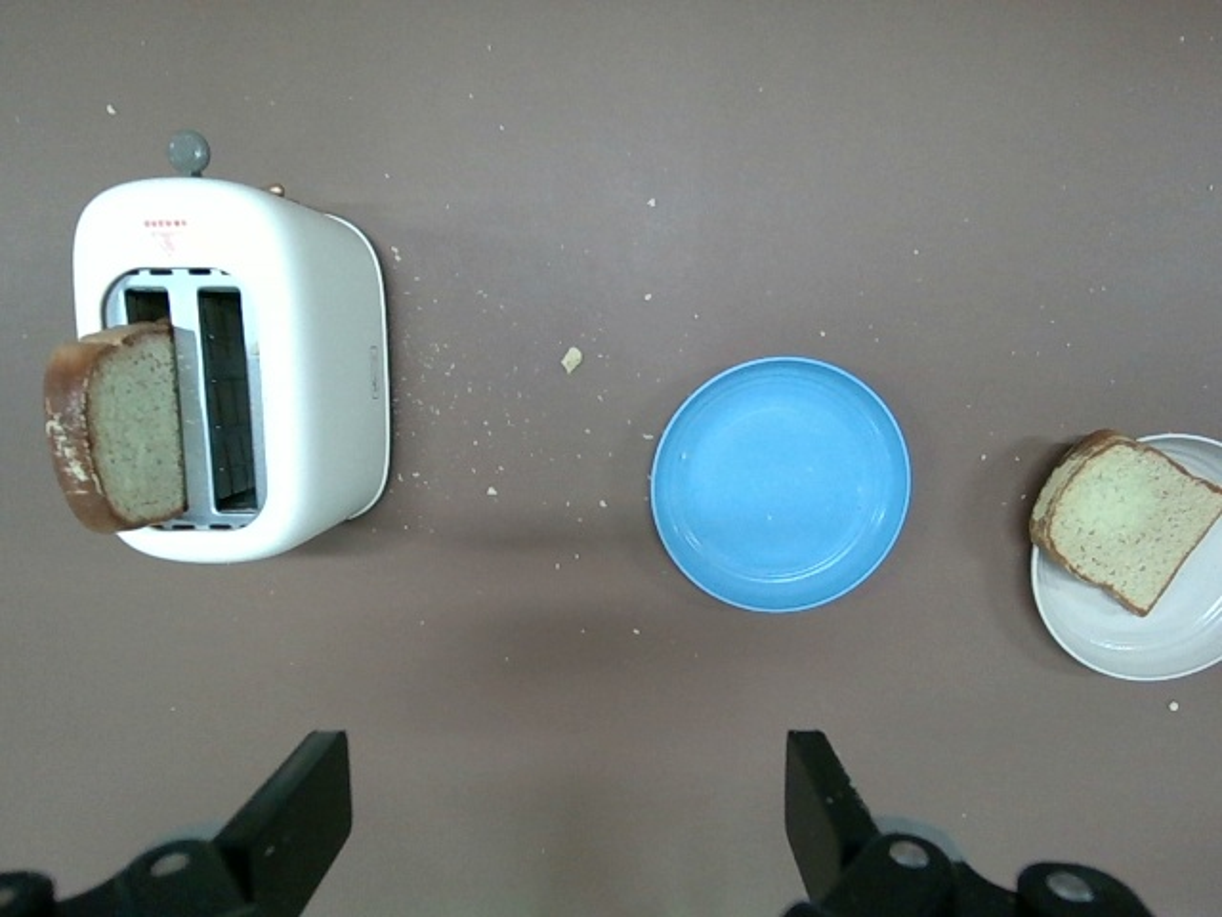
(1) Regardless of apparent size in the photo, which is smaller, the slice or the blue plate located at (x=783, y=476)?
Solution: the slice
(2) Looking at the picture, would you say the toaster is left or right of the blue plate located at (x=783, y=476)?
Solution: left
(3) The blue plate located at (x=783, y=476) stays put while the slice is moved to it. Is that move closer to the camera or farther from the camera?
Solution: farther
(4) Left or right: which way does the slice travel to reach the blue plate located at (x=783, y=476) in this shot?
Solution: right
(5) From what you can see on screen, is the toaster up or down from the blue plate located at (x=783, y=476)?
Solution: up
